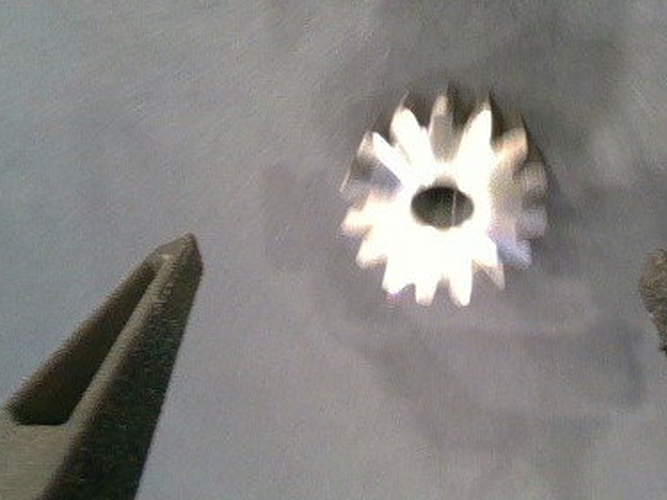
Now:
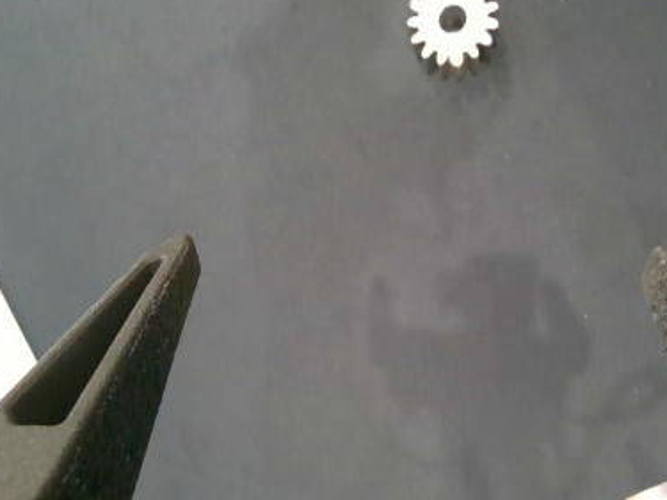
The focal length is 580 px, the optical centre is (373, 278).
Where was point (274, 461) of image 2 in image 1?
out of view
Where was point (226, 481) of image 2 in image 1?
out of view
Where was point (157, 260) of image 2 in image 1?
on the gripper
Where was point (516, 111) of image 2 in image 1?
[578, 294]
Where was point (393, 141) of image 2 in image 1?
[358, 343]
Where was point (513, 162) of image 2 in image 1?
[570, 371]
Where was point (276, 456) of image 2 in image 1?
out of view
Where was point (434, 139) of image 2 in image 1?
[429, 339]
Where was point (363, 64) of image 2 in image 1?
[279, 224]
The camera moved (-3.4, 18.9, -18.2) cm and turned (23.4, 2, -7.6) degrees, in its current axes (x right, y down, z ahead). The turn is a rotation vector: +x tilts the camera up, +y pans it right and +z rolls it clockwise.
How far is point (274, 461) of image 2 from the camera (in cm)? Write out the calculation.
In image 1: out of view, so can't triangulate
Estimated depth ~ 39.3 cm
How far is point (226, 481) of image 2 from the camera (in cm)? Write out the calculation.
In image 1: out of view, so can't triangulate
Estimated depth ~ 39.9 cm
